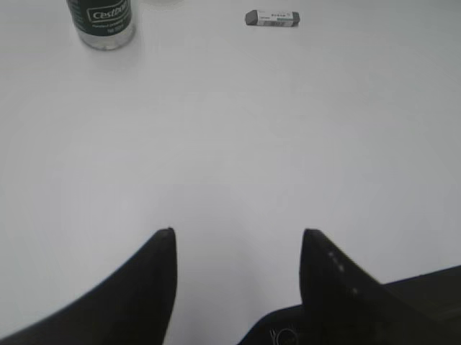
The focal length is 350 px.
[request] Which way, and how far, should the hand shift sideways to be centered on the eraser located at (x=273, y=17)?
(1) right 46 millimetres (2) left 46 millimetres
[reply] 1
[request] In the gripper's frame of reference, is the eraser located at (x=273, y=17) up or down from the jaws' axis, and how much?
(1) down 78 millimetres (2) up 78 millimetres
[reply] 2
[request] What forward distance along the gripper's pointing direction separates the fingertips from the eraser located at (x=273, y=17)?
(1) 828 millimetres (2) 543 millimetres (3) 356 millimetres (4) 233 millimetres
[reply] 3
